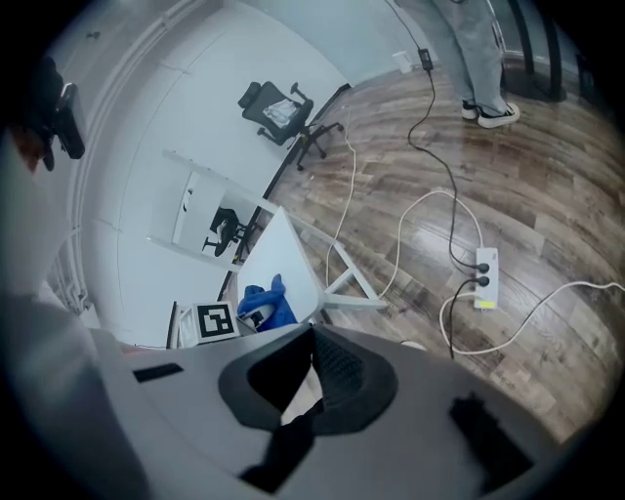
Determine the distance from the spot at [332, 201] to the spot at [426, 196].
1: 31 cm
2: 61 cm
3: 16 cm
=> 2
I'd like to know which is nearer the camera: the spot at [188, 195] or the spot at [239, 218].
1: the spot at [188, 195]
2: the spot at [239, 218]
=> 1
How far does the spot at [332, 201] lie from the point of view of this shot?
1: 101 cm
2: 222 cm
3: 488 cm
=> 1
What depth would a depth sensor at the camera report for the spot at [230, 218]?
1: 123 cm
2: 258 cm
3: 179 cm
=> 3
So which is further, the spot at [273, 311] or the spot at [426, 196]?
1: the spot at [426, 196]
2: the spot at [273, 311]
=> 1
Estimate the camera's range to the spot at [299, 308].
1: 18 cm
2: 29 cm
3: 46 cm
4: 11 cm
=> 2
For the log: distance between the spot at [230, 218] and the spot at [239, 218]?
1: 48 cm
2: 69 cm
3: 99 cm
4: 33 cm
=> 1
